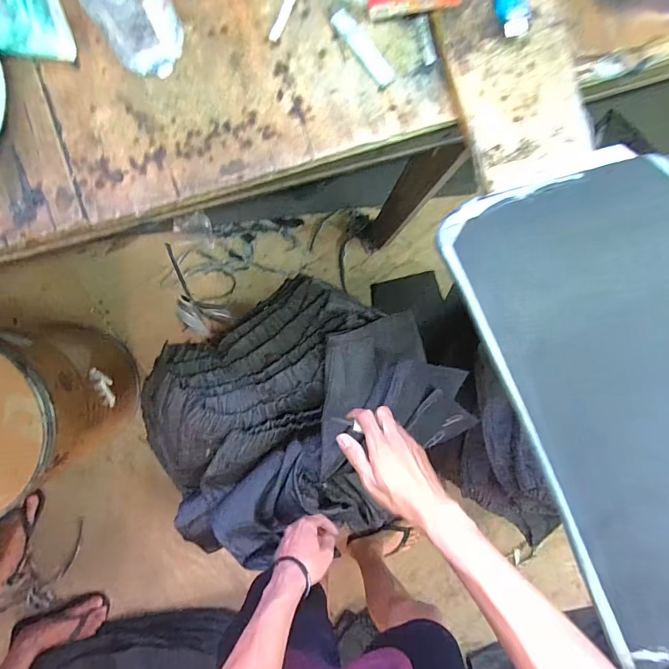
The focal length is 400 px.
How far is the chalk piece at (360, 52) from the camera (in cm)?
40.5
